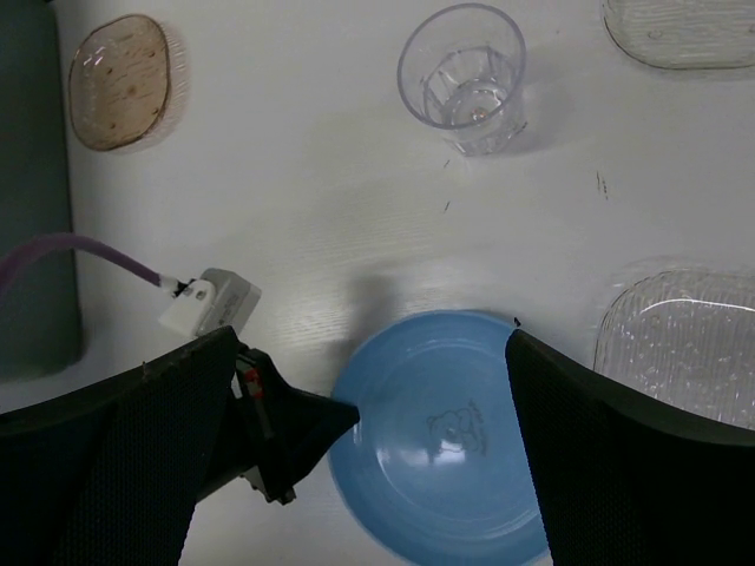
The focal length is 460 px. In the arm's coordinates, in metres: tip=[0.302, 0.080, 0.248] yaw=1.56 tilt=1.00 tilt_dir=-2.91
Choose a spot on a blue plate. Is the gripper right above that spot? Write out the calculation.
Blue plate: at (431, 472)
Where the gripper would land: (484, 326)
Offset right in the image ≈ -0.045 m
Offset up in the image ≈ -0.117 m
Image right, in the arm's axes = (cos(yaw), sin(yaw)) = (cos(1.56), sin(1.56)) = (0.011, 1.000)
Image up, in the arm's axes = (-sin(yaw), cos(yaw)) = (-1.000, 0.011)
Move = offset right · image right + offset up · image up = -0.045 · (0.011, 1.000) + (-0.117) · (-1.000, 0.011) = (0.117, -0.046) m
Target = tip + move = (0.302, 0.080) + (0.117, -0.046) = (0.419, 0.034) m
Distance to move = √(0.117² + (-0.046)²) = 0.126 m
Lined up (within 0.02 m)? 0.126 ≥ 0.02, so no
